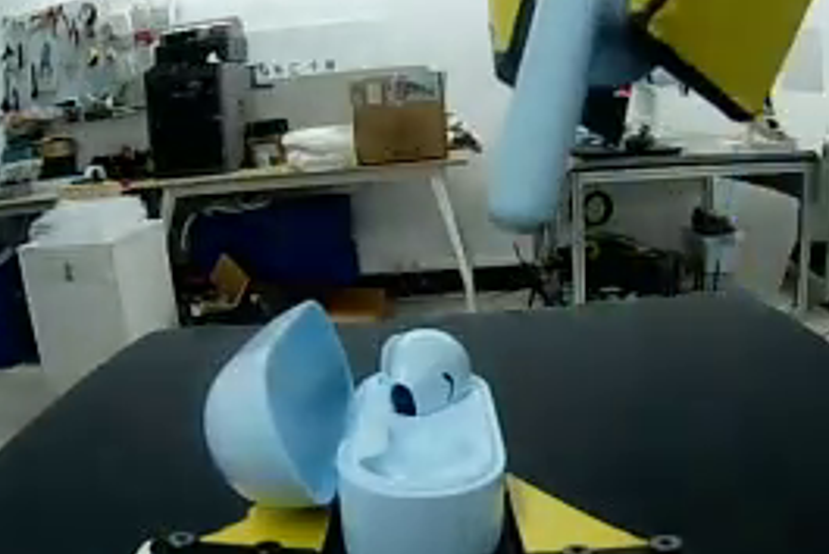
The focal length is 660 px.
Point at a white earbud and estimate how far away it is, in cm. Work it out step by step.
Position in the image: (427, 367)
Endpoints: (387, 381), (468, 357)
Size in pixels = √((468 − 387)² + (381 − 357)²) = 84 px
True size ≈ 1.4 cm
Depth = focal length × true size ÷ size in pixels = 660 × 1.4 ÷ 84 = 11.0 cm
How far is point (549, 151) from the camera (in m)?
0.068
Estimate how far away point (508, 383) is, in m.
0.514
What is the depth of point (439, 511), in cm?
8.0
